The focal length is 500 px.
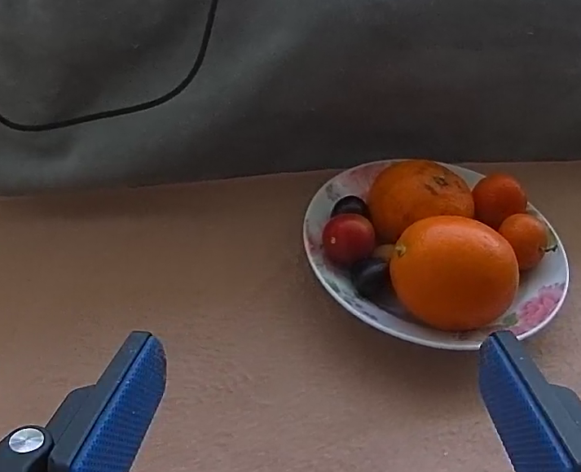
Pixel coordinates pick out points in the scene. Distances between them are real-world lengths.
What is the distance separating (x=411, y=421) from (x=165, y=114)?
24.3 centimetres

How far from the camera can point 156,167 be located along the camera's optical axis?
1.120ft

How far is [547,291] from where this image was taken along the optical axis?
0.288 metres

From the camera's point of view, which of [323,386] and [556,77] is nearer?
[323,386]

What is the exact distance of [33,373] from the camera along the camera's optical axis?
0.254m

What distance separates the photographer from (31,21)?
0.263m

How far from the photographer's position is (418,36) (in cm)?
31.7

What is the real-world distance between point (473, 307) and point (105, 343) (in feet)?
0.685

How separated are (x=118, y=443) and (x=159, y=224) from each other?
27.5cm

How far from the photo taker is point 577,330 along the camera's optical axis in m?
0.293

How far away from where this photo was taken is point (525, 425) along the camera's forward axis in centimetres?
8.4

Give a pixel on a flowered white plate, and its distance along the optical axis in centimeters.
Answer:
(550, 295), 28.3 centimeters

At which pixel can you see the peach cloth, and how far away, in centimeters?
(88, 332), 28.0 centimeters

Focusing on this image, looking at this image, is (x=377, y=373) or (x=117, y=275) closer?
(x=377, y=373)

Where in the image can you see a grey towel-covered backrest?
[267,47]

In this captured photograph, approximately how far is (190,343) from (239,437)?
0.216 ft

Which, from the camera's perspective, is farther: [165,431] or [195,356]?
[195,356]

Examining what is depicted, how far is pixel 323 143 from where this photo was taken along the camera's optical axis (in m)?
0.364

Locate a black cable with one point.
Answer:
(105, 113)

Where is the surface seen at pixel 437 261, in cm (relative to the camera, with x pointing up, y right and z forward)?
(-1.4, 7.6, 25.3)

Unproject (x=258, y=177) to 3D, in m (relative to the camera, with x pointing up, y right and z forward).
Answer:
(0.045, -0.025, 0.388)

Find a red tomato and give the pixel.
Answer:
(349, 238)
